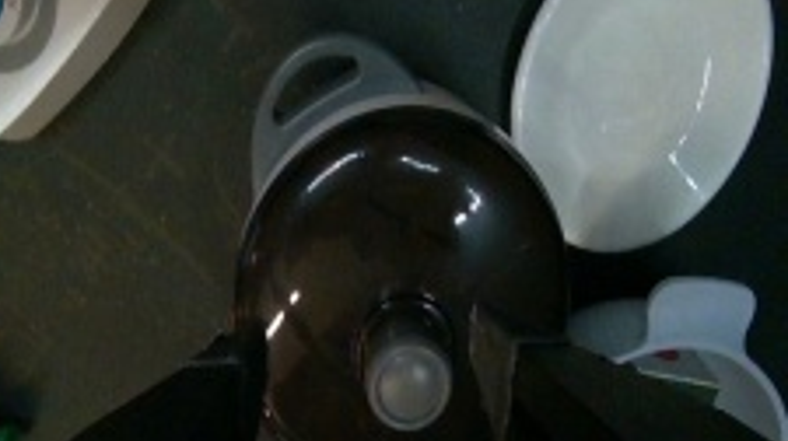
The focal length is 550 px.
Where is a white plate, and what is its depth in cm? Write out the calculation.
Pixel: (642, 75)
Edges: (526, 42), (755, 118)
Size in the image = sqrt((755 - 526)^2 + (118 - 42)^2) = 241 px
True size: about 9.6 cm
Distance from the camera = focal length * true size / size in the image = 550 * 9.6 / 241 = 21.9 cm
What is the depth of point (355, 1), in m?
0.209
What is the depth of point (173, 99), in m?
0.221
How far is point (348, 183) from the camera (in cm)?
15.7
